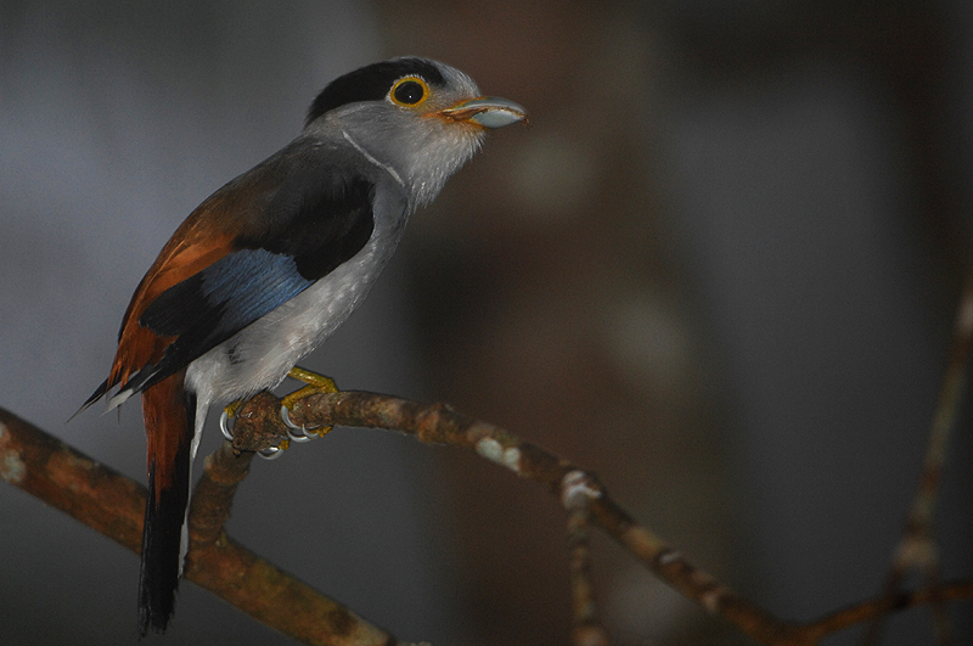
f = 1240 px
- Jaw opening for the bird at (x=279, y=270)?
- About 4.4cm.
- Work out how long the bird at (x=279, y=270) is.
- I'd put the bird at (x=279, y=270) at 15.5cm.
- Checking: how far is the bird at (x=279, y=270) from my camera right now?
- The camera is 30.1cm from the bird at (x=279, y=270).
